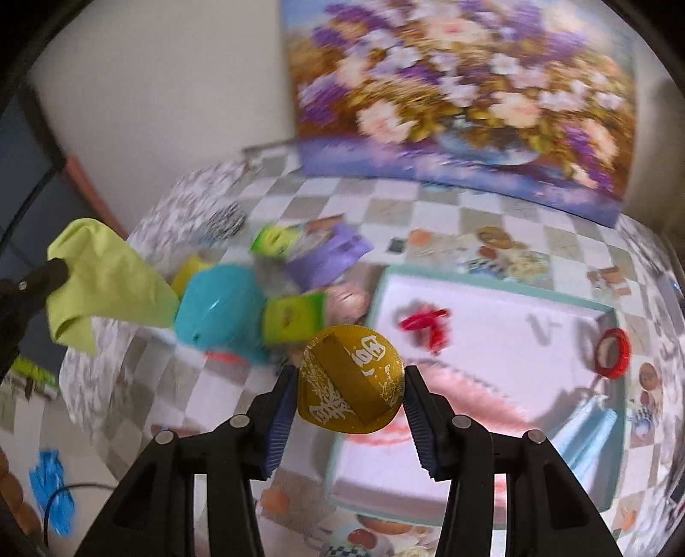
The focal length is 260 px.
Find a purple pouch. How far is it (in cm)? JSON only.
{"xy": [324, 264], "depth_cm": 29.6}
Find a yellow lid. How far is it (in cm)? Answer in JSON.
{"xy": [350, 387], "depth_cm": 10.9}
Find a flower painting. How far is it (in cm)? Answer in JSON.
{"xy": [474, 99], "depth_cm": 26.0}
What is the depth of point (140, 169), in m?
0.669
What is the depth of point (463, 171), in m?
0.344
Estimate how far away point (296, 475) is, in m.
0.205
